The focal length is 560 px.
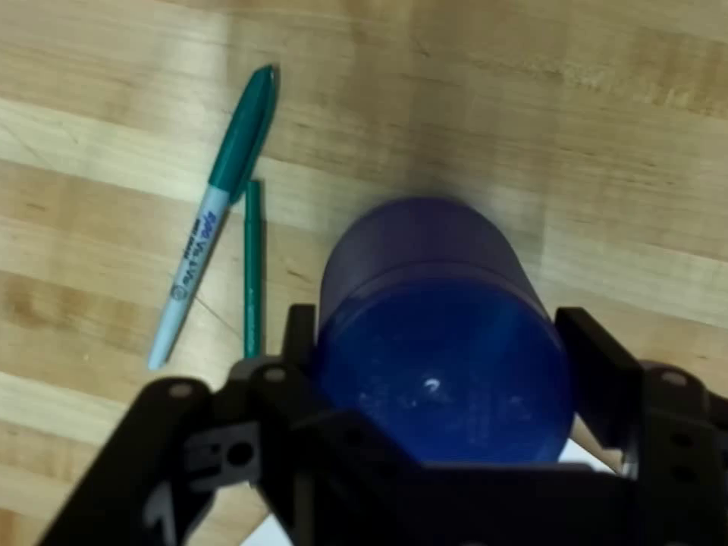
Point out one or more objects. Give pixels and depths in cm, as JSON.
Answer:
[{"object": "wooden counter", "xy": [685, 190], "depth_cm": 22.5}, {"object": "green-capped grey marker", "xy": [212, 212], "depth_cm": 22.9}]

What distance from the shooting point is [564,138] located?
223 mm

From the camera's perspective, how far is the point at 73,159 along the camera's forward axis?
9.31 inches

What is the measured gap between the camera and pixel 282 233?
0.783 feet

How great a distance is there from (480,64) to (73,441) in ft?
0.848

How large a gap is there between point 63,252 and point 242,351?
9.3 cm

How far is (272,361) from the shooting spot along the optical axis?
124 millimetres

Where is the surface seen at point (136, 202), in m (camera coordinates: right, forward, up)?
(-0.100, 0.240, 0.031)

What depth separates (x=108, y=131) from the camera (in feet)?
0.763

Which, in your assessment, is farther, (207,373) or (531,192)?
(207,373)

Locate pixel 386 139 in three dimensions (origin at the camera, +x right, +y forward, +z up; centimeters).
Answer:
(0.9, 22.7, 5.4)

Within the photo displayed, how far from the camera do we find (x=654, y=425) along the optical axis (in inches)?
3.94

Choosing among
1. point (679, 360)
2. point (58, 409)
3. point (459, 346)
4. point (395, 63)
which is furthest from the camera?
point (58, 409)

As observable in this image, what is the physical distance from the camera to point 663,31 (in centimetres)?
21.2

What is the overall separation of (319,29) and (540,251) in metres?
0.126

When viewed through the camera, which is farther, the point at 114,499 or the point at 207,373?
the point at 207,373

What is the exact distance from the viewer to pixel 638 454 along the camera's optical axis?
9.3cm

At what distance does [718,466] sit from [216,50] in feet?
0.697
